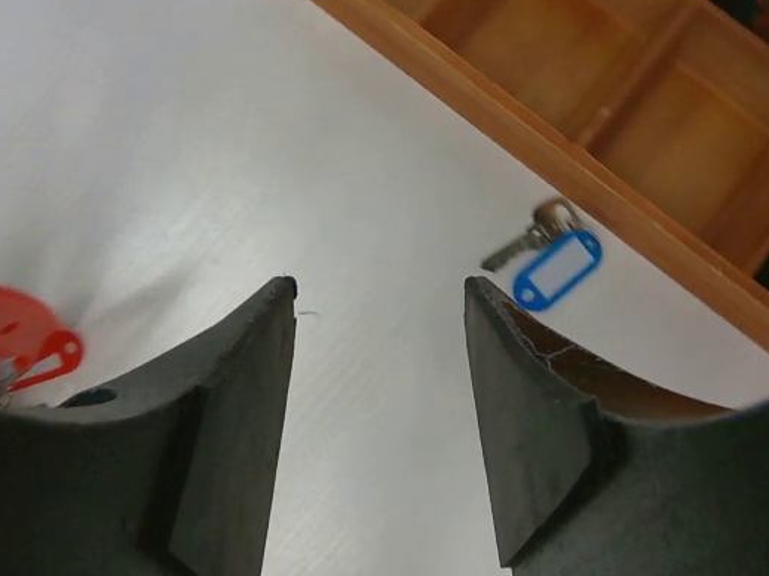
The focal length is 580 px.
<question>In a sideways sweep starting at the far right edge of the camera view, does the gripper line up with the blue-tagged key at pixel (573, 256) after or before its current spot?</question>
<answer>Before</answer>
<question>Someone directly in front of the camera, looking back at it, wants to face the blue-tagged key at pixel (573, 256). Should they turn left or right?</question>
<answer>Left</answer>
